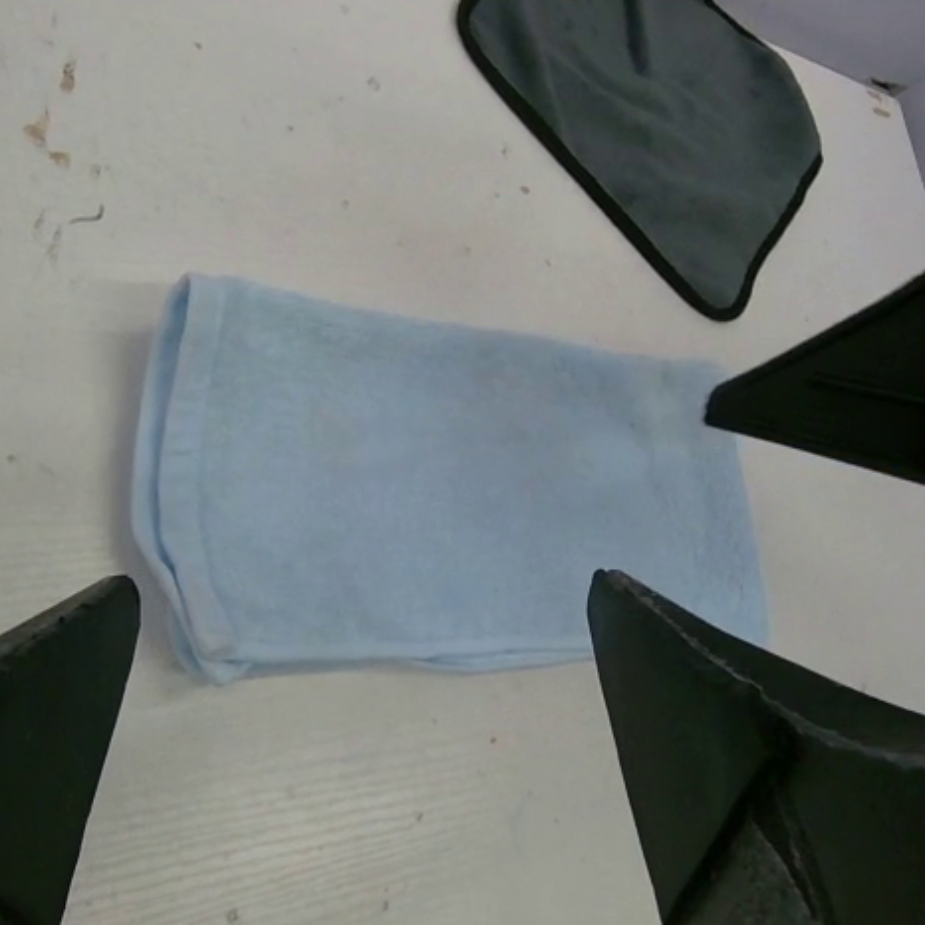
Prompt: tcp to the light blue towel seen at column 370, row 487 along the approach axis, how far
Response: 14.7 cm

